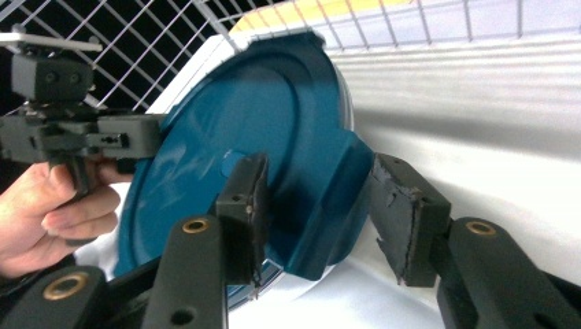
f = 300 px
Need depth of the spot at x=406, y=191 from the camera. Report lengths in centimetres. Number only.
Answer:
7.4
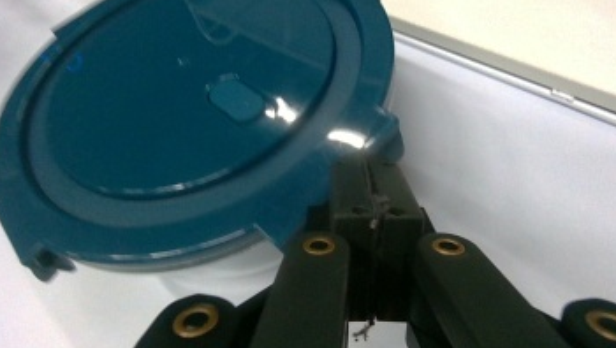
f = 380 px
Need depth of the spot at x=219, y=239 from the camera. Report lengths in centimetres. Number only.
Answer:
10.0
